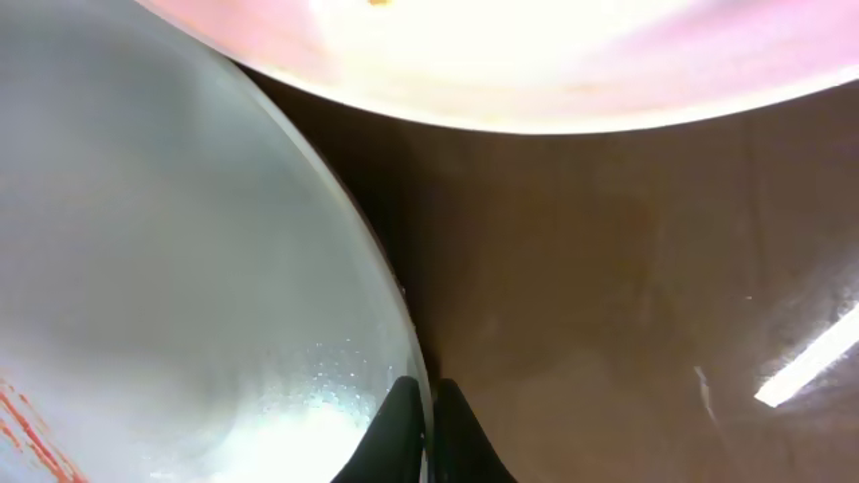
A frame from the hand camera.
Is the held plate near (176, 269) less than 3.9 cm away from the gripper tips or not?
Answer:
nope
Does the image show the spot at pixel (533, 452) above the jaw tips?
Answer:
nope
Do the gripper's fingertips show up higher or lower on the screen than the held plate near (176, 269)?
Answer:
lower
